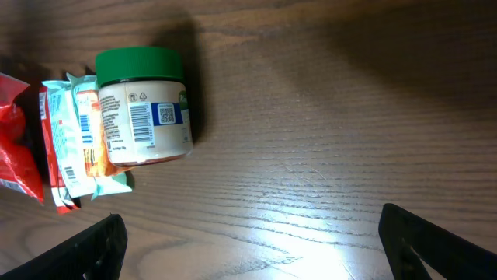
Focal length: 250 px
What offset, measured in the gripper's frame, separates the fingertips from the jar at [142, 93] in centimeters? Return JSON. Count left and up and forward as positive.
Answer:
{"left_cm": 7.5, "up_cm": 2.6, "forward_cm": 10.4}
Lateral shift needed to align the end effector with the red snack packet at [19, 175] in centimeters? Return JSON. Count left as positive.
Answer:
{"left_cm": 26.5}
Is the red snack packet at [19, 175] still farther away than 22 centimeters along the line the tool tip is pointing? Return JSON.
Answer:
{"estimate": false}
